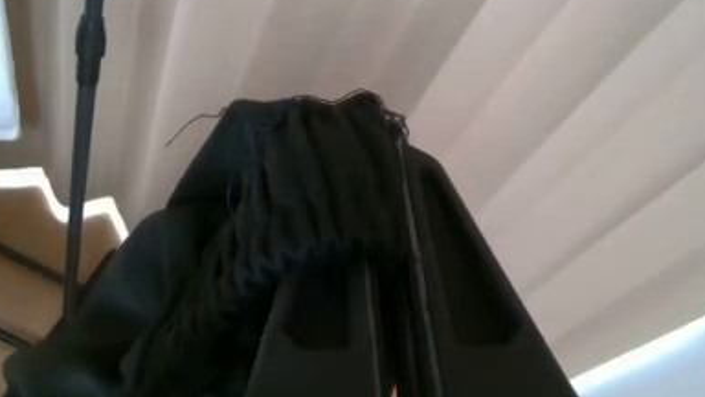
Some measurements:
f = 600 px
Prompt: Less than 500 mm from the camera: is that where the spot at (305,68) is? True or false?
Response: False.

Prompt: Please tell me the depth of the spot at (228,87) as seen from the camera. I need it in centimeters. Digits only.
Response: 105.3

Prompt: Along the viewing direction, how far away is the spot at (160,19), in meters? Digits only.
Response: 0.920

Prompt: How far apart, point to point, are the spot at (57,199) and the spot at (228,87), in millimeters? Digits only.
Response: 615

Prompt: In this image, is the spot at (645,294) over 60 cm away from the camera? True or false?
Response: True.

